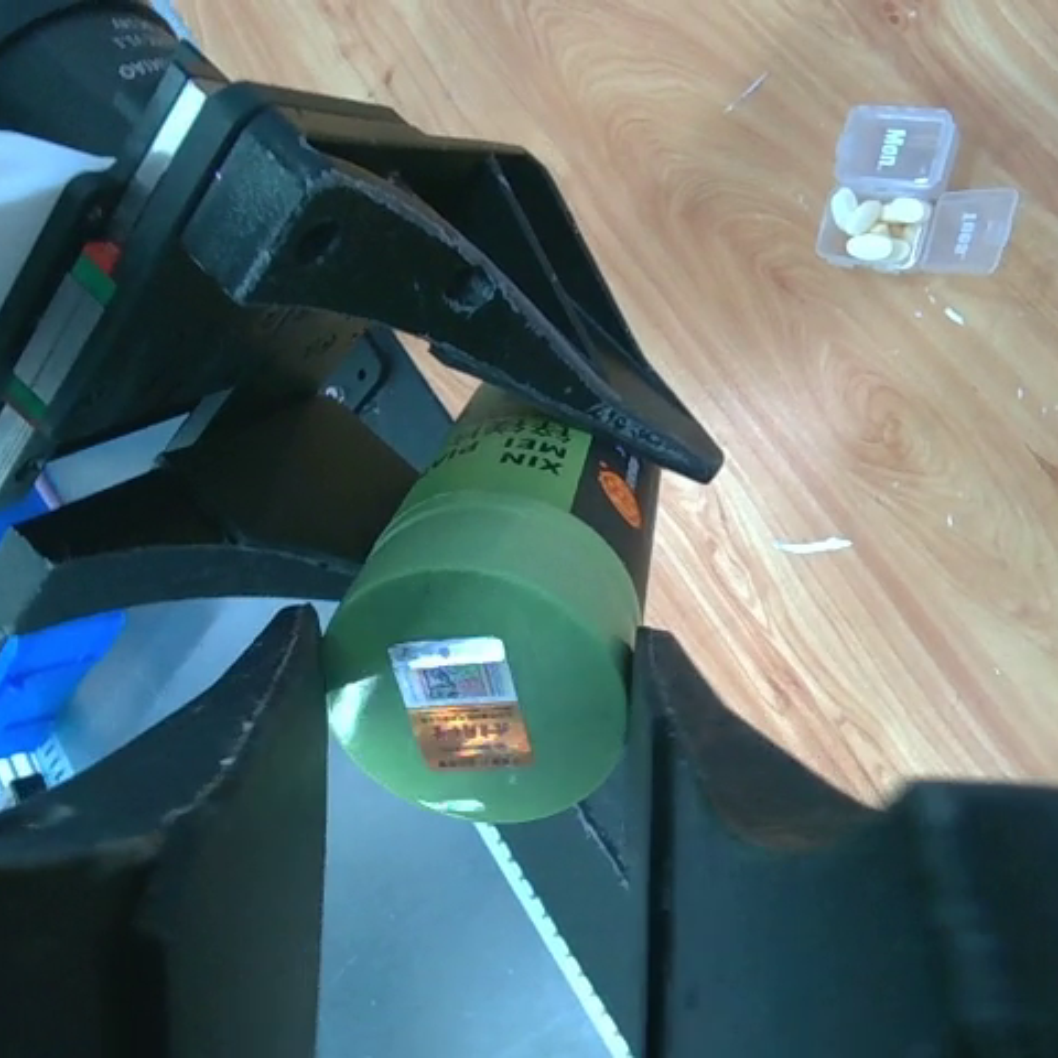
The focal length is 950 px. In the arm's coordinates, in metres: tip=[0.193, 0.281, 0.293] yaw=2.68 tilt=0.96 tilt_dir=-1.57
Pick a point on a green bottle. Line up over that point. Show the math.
Green bottle: pixel (486, 618)
Going straight down, the gripper lands at: (888, 534)
Gap right in the image ≈ 0.008 m, after correcting for the viewing angle (in raw pixels, the point is left of the landing spot)
Gap up in the image ≈ 0.005 m, after correcting for the viewing angle (in raw pixels, the point is below the landing spot)
Image right, in the arm's axes = (cos(yaw), sin(yaw)) = (cos(2.68), sin(2.68)) = (-0.895, 0.445)
Image up, in the arm's axes = (-sin(yaw), cos(yaw)) = (-0.445, -0.895)
Move = gap right * image right + gap up * image up = 0.008 * (-0.895, 0.445) + 0.005 * (-0.445, -0.895) = (-0.009, -0.001) m
Target = tip + move = (0.193, 0.281) + (-0.009, -0.001) = (0.184, 0.280) m
Length of the move = sqrt((-0.009)^2 + (-0.001)^2) = 0.009 m
Lined up before moving (within 0.02 m)? 0.009 < 0.02, so yes
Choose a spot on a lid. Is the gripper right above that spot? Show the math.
Lid: pixel (895, 153)
Going straight down, the gripper lands at: (888, 534)
Gap right in the image ≈ 0.007 m
Gap up in the image ≈ 0.144 m
Image right, in the arm's axes = (cos(yaw), sin(yaw)) = (cos(2.68), sin(2.68)) = (-0.895, 0.445)
Image up, in the arm's axes = (-sin(yaw), cos(yaw)) = (-0.445, -0.895)
Move = gap right * image right + gap up * image up = 0.007 * (-0.895, 0.445) + 0.144 * (-0.445, -0.895) = (-0.070, -0.126) m
Target = tip + move = (0.193, 0.281) + (-0.070, -0.126) = (0.123, 0.155) m
Length of the move = sqrt((-0.070)^2 + (-0.126)^2) = 0.144 m
Lined up (within 0.02 m)? 0.144 >= 0.02, so no
